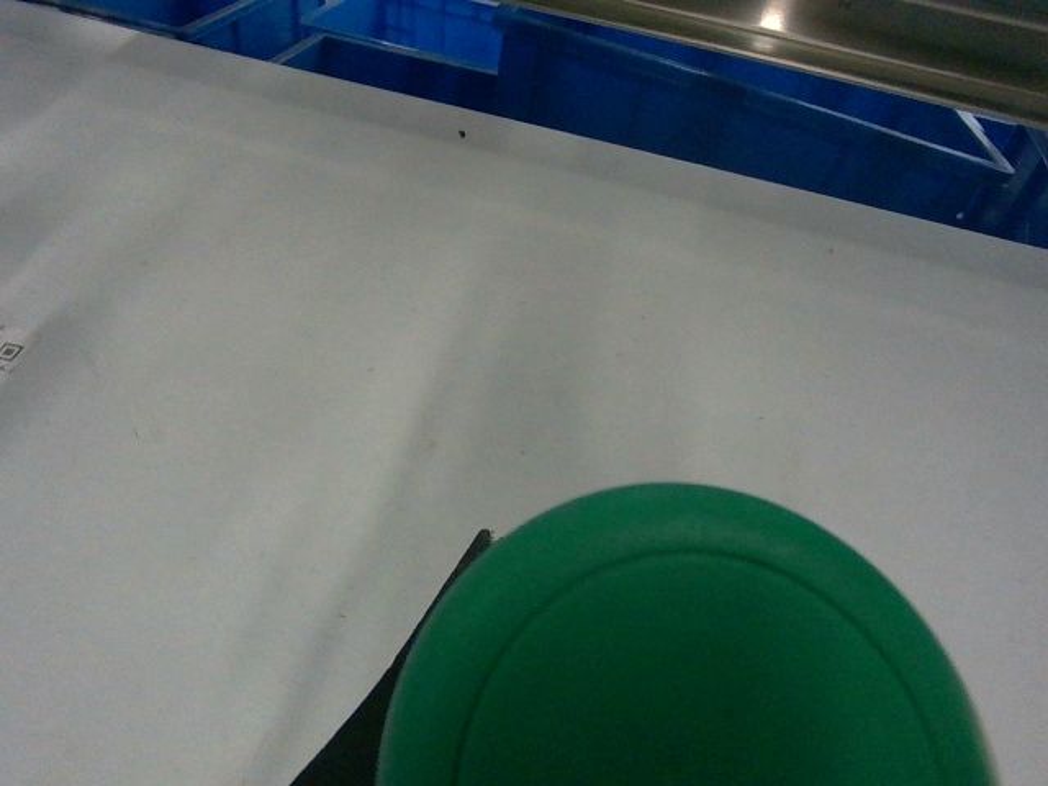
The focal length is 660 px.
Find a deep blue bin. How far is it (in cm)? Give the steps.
Location: (649, 107)
Opposite edges: (502, 59), (1004, 179)
Apparent span = sqrt((1004 - 502)**2 + (179 - 59)**2) = 516 px
Real span ~ 46.0 cm
Distance = focal length * real span / apparent span = 660 * 46.0 / 516 = 58.8 cm
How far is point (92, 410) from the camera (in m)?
0.244
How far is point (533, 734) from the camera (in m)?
0.064
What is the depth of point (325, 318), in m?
0.281
